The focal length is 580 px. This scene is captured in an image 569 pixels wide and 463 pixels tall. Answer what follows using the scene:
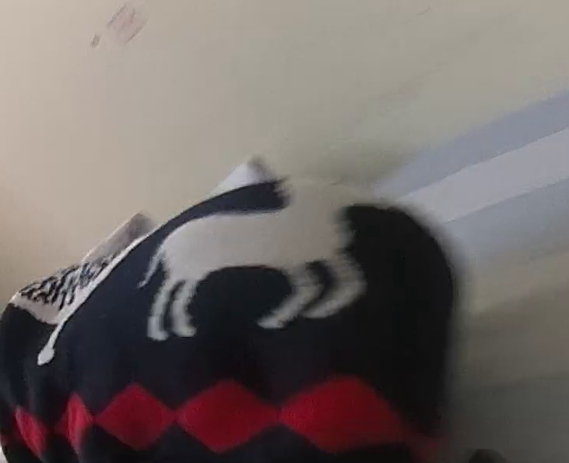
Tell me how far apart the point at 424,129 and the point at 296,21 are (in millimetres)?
103

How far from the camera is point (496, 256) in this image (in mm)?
208

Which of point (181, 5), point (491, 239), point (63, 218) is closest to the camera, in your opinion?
point (491, 239)

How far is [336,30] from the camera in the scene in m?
0.335

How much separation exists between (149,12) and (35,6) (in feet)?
0.333

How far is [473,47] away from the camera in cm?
31.2

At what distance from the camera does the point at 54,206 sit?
52.1 cm

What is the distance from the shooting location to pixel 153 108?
0.411m

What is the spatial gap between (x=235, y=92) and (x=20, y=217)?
310 millimetres

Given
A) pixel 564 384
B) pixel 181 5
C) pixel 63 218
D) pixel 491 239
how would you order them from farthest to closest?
pixel 63 218 > pixel 181 5 > pixel 491 239 > pixel 564 384

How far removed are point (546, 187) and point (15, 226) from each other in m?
0.536

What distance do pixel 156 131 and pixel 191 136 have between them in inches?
1.11

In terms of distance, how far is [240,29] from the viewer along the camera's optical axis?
0.355 metres

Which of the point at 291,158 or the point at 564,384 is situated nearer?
the point at 564,384

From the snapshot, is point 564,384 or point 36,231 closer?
point 564,384

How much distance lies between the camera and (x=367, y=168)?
1.262 ft

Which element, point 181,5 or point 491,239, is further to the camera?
point 181,5

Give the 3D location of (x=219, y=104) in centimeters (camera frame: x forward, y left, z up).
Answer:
(39.3, 4.5, 8.8)

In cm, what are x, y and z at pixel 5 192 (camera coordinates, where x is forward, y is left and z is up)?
(54.9, 28.6, 5.1)

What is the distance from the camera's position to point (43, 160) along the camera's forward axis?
485 mm

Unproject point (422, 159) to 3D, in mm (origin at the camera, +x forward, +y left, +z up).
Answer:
(341, -81, 45)

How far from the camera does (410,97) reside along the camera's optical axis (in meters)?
0.345

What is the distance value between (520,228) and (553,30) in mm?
149
